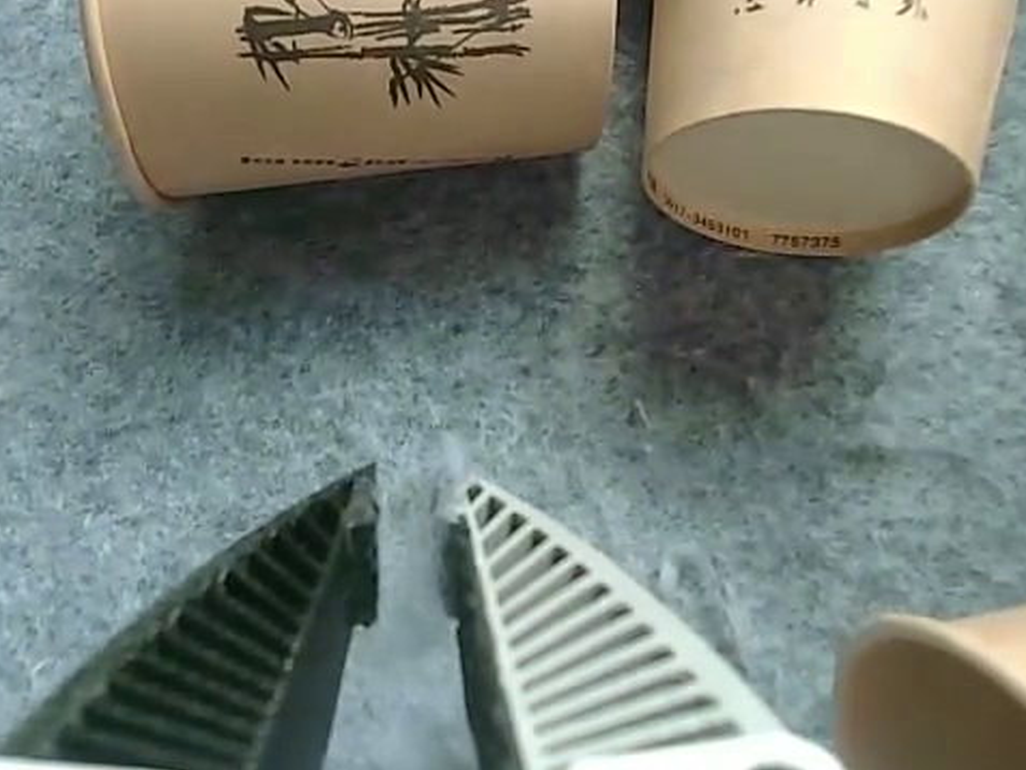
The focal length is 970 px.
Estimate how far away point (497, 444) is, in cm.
18.4
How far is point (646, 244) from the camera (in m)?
0.20
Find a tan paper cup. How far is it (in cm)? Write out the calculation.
Position in the image: (317, 7)
Edges: (84, 11), (614, 11)
Size in the image = 614 - 84 = 530 px
Real size ≈ 8.6 cm
Distance from the camera = focal length · real size / size in the image = 970 · 8.6 / 530 = 15.7 cm
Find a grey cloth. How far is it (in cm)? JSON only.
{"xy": [31, 386], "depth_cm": 20.4}
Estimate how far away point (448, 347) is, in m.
0.19
